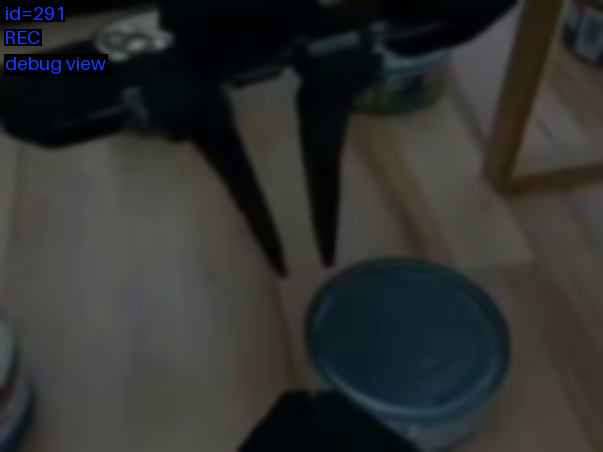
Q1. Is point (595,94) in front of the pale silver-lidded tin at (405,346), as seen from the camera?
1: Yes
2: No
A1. 2

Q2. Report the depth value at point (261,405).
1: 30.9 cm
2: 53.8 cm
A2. 1

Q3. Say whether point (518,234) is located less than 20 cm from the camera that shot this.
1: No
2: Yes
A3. 1

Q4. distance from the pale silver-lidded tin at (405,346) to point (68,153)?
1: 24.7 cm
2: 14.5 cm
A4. 1

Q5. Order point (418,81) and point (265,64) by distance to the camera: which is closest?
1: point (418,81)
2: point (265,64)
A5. 2

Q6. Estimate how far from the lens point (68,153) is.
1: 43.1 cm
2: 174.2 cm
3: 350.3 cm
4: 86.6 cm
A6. 1

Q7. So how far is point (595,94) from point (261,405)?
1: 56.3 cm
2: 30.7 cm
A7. 2

